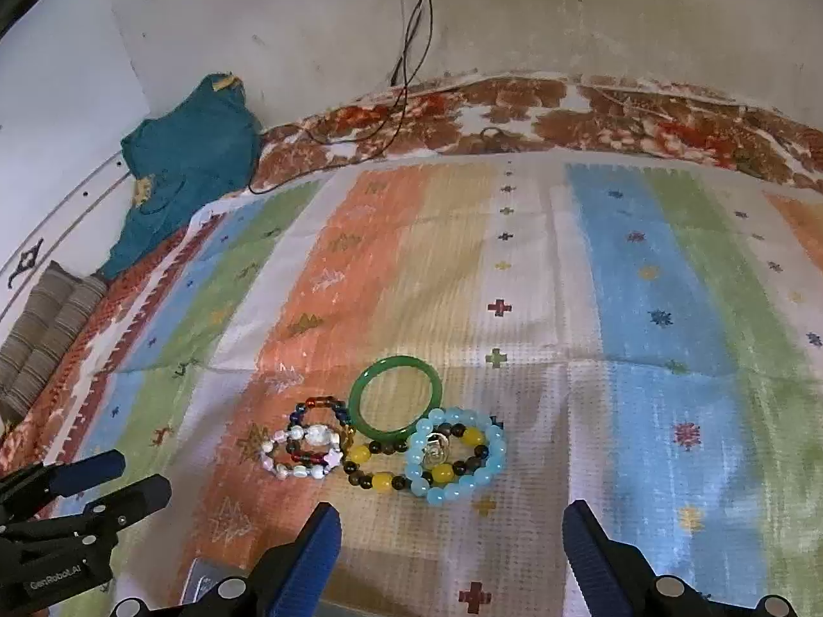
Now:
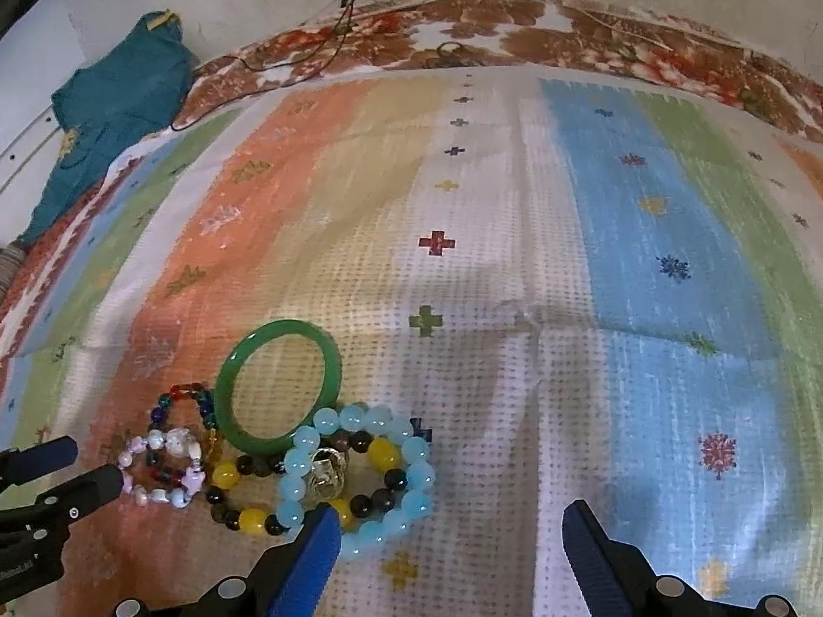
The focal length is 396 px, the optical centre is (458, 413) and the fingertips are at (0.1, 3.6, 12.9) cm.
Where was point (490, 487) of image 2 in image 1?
[539, 455]
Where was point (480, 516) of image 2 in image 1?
[533, 472]
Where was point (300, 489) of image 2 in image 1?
[420, 457]
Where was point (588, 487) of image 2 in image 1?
[599, 454]
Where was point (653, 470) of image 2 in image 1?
[641, 444]
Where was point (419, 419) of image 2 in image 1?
[495, 416]
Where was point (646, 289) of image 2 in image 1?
[639, 333]
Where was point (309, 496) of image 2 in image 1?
[424, 463]
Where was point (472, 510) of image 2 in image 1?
[528, 468]
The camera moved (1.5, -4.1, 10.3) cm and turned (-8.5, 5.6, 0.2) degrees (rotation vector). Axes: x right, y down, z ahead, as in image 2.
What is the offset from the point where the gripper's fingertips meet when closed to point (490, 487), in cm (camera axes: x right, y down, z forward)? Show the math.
In image 1: (539, 455)
Lens distortion: small
Corrected for the turn = (539, 455) rotated by (8.5, -5.6, -0.2) degrees = (499, 396)
Parallax in y = 396 − 487 = -91 px
Pixels from centre = 396 − 413 = -17 px
Depth = (focal length × move down − pixels from centre × move ahead) / parallax = (396 × (-4.1) − (-17) × 10.3) / (-91) = (-1623.6 − (-175.1)) / (-91) = -1448.5 / (-91) = 15.9 cm
Right of the camera = (x − centre x) × depth / focal length = (490 − 458) × 15.9 / 396 = 1.3 cm
Down from the camera = (y − centre y) × depth / focal length = (487 − 413) × 15.9 / 396 = 3.0 cm
Offset = (right, down, depth) − fingertips = (1.3, 3.0, 15.9) − (0.1, 3.6, 12.9) = (1.2, -0.6, 3.0) cm
Is that point where the fingertips would close? no
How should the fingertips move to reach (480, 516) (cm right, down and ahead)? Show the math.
In image 1: (533, 472)
Lens distortion: small
Corrected for the turn = (533, 472) rotated by (8.5, -5.6, -0.2) degrees = (493, 412)
Parallax in y = 412 − 516 = -104 px
Pixels from centre = 412 − 413 = -1 px
Depth = (focal length × move down − pixels from centre × move ahead) / parallax = (396 × (-4.1) − (-1) × 10.3) / (-104) = (-1623.6 − (-10.3)) / (-104) = -1613.3 / (-104) = 15.5 cm
Right of the camera ≈ 0.9 cm
Down from the camera ≈ 4.2 cm
Offset = (right, down, depth) − fingertips = (0.9, 4.2, 15.5) − (0.1, 3.6, 12.9) = (0.8, 0.6, 2.6) cm
Is that point where the fingertips would close? no
